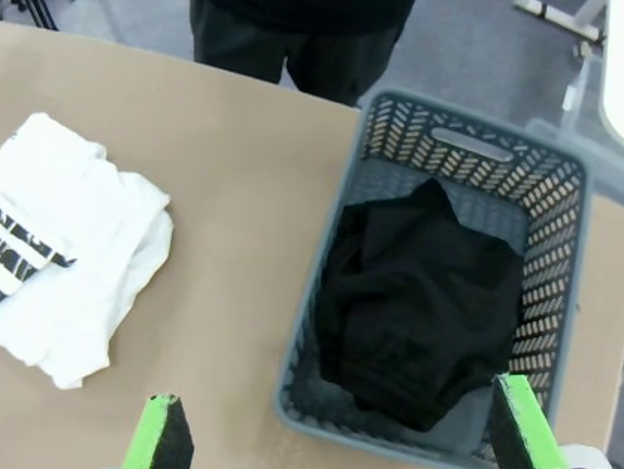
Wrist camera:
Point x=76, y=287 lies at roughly 47.4 centimeters from the camera.
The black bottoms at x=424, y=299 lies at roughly 39.5 centimeters from the camera.
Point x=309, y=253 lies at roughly 54.9 centimeters from the camera.
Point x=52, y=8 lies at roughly 166.8 centimeters from the camera.
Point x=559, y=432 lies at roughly 50.0 centimeters from the camera.
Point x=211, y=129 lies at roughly 58.4 centimeters from the camera.
